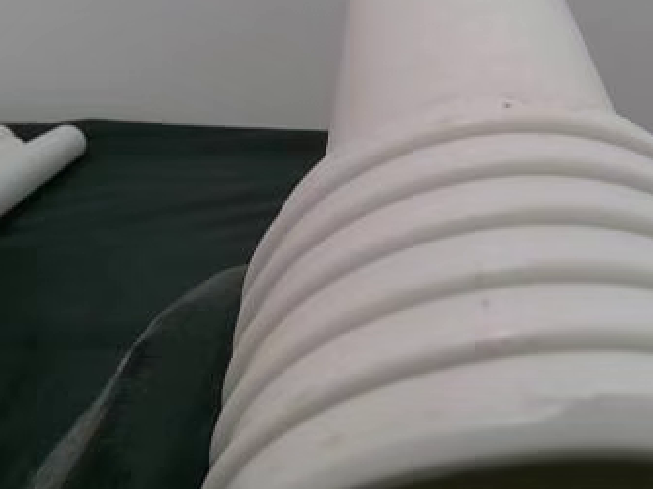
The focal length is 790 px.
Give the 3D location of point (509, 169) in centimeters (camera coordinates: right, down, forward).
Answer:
(1.4, -0.6, 5.9)

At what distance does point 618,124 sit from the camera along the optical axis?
62 mm

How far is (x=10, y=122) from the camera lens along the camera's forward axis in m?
0.669

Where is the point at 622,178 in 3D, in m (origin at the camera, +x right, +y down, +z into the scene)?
(0.023, -0.005, 0.060)

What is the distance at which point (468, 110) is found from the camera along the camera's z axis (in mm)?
62

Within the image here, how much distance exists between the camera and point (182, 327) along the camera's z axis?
0.239ft

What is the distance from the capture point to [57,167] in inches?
22.03

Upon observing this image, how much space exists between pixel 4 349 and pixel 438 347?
0.331 meters

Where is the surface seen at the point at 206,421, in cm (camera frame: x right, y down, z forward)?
(-0.9, 1.4, 6.5)

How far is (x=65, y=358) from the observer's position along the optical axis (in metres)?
0.343

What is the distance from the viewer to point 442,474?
5.4 cm

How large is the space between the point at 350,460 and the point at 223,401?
0.053ft

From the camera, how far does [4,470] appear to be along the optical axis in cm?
27.9

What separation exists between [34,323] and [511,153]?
1.133 feet

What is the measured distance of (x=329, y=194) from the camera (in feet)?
0.214

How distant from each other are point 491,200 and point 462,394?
14 millimetres
